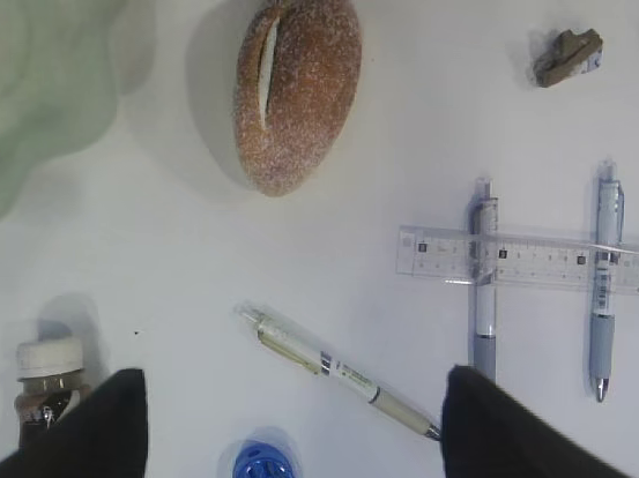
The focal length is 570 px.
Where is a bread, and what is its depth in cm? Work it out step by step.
Pixel: (302, 46)
Opposite edges: (235, 98), (354, 98)
Apparent span = 354 - 235 = 119 px
Real span ~ 5.9 cm
Depth = focal length * real span / apparent span = 570 * 5.9 / 119 = 28.3 cm
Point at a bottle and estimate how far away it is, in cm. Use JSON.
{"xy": [50, 364], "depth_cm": 29.0}
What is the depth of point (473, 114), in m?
0.343
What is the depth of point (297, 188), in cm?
33.4
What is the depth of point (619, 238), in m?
0.354
